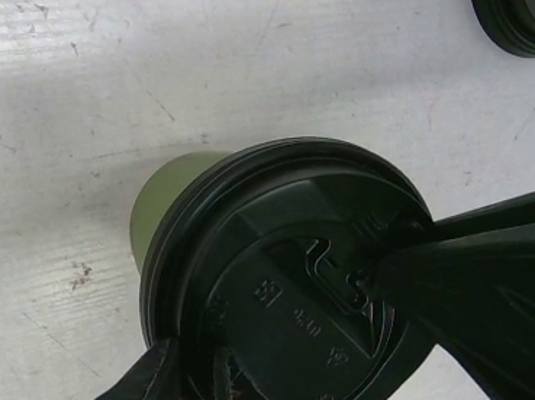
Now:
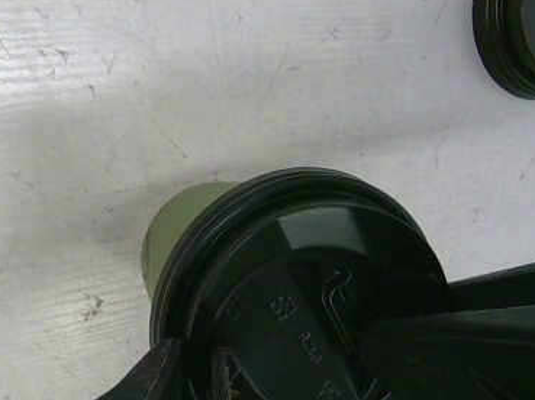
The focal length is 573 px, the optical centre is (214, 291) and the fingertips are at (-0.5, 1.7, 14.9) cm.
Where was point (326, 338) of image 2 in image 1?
[322, 308]
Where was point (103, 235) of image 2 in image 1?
[89, 201]
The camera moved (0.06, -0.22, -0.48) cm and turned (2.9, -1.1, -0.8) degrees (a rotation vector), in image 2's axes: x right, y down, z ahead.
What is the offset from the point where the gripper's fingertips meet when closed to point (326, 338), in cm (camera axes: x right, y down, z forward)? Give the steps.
Match in image 1: (322, 308)
Lens distortion: small
With the camera's turn undone = (322, 308) rotated by (-2.9, 1.1, 0.8) degrees = (333, 339)
Disparity in x = 333 - 326 = 7 px, too small to triangulate
Depth by eye ≈ 16.0 cm
Right of the camera = (x - centre x) × depth / focal length = (326 - 214) × 16.0 / 573 = 3.1 cm
Down from the camera = (y - centre y) × depth / focal length = (338 - 291) × 16.0 / 573 = 1.3 cm
Offset = (right, down, depth) - fingertips = (3.1, 1.3, 16.0) - (-0.5, 1.7, 14.9) = (3.6, -0.4, 1.1) cm
Would closing now pinch that exact spot? maybe
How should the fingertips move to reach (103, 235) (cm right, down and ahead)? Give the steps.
Match in image 1: (89, 201)
Lens distortion: small
With the camera's turn undone = (89, 201) rotated by (-2.9, 1.1, 0.8) degrees = (102, 229)
Disparity in y = 229 - 235 = -6 px, too small to triangulate
Depth by eye ≈ 25.0 cm
Right of the camera = (x - centre x) × depth / focal length = (103 - 214) × 25.0 / 573 = -4.8 cm
Down from the camera = (y - centre y) × depth / focal length = (235 - 291) × 25.0 / 573 = -2.4 cm
Offset = (right, down, depth) - fingertips = (-4.8, -2.4, 25.0) - (-0.5, 1.7, 14.9) = (-4.3, -4.1, 10.1) cm
Would closing now pinch that exact spot? no
